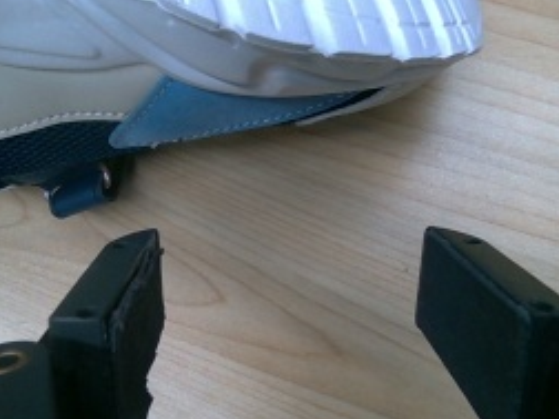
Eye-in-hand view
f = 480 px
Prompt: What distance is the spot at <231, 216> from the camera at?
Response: 15.9 cm.

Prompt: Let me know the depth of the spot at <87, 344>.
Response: 6.3 cm.

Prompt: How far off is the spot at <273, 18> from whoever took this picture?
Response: 9.2 cm.

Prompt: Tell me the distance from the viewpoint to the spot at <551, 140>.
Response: 15.8 cm.

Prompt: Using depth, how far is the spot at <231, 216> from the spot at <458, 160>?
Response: 7.5 cm.

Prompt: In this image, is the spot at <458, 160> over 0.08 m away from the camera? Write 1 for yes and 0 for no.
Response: 1

